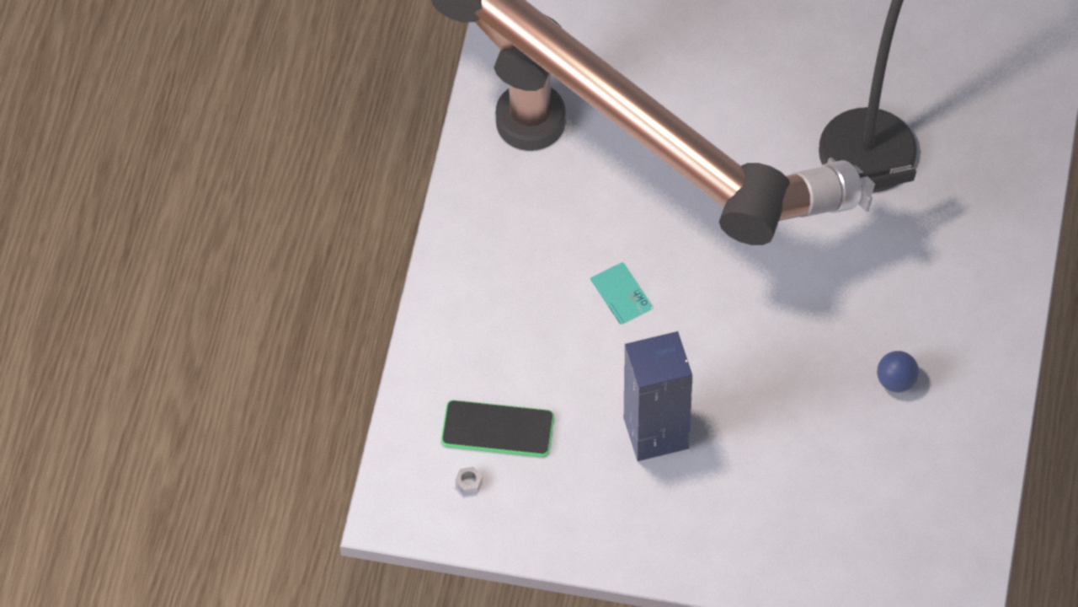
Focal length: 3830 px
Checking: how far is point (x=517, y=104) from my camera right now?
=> 17.4 ft.
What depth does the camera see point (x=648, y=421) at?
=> 16.5 ft.
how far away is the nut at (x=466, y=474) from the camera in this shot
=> 16.7 ft.
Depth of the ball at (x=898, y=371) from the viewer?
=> 16.8 ft.
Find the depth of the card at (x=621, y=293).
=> 17.2 ft.
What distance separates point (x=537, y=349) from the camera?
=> 17.1 ft.
